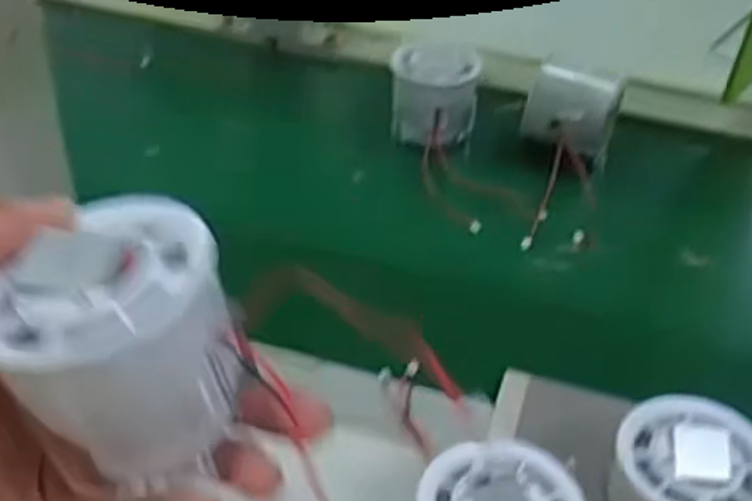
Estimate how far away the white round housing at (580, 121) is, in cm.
57.8
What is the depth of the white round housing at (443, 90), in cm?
59.2
